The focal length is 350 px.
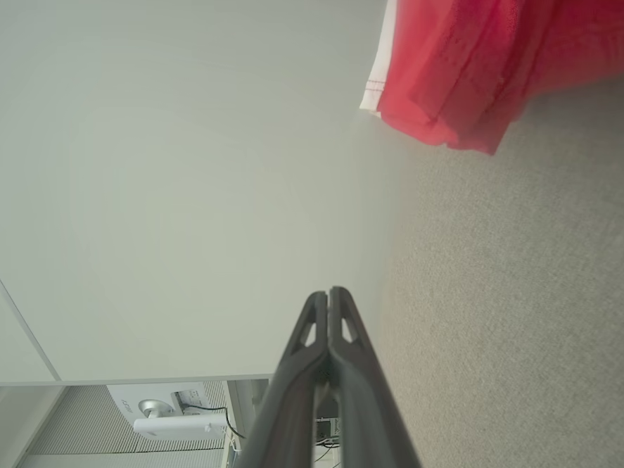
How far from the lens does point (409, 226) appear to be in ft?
1.160

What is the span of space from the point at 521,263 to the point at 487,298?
0.038 m

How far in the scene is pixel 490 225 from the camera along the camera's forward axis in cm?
20.3

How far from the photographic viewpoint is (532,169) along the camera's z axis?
0.556 feet

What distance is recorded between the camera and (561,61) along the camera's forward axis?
112 millimetres

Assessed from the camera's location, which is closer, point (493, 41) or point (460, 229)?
point (493, 41)

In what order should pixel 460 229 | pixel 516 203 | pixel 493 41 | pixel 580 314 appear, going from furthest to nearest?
pixel 460 229 > pixel 516 203 > pixel 580 314 > pixel 493 41

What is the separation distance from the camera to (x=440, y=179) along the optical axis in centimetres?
27.7

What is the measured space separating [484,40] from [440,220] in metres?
0.189

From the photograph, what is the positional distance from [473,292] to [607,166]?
0.111 m

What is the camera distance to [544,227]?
0.527 ft

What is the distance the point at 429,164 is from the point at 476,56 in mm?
211

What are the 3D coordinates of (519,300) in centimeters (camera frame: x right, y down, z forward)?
(11.0, 3.5, 17.6)

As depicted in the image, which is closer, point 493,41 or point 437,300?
point 493,41

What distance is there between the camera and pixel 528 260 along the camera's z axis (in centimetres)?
17.0

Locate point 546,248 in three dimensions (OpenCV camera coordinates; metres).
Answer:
(0.112, 0.007, 0.159)

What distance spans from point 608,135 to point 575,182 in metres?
0.022

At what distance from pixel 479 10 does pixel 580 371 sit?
14.6 centimetres

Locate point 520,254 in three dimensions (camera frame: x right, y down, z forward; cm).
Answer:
(11.0, 1.1, 17.6)

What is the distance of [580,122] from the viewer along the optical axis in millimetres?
143

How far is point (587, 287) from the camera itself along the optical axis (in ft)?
0.448

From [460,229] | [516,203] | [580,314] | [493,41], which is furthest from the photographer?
[460,229]

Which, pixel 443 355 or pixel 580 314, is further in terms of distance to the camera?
pixel 443 355
